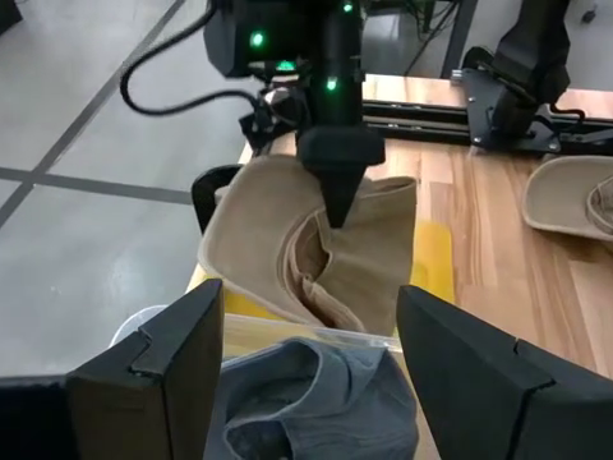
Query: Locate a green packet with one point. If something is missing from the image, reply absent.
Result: absent
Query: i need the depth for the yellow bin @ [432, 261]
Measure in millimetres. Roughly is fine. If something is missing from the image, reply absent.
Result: approx. 498 millimetres
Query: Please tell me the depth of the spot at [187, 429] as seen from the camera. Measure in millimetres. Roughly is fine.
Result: approx. 74 millimetres
